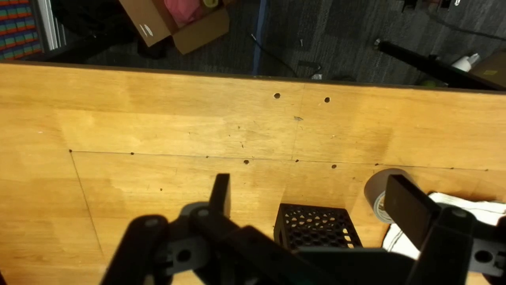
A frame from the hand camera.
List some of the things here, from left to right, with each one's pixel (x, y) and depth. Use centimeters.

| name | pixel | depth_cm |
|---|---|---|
| cardboard box | [153, 21] | 103.7 |
| black plastic crate | [296, 226] | 53.2 |
| white cloth | [395, 240] | 61.6 |

